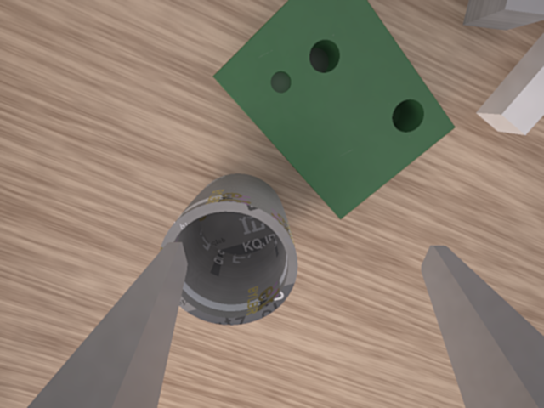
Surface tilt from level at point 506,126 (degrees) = 90
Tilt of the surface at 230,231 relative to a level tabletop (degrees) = 0
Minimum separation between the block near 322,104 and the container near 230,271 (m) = 0.020
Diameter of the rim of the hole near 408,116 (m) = 0.016
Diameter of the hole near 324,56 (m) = 0.015
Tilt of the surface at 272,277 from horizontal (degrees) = 88
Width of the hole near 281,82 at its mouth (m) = 0.010
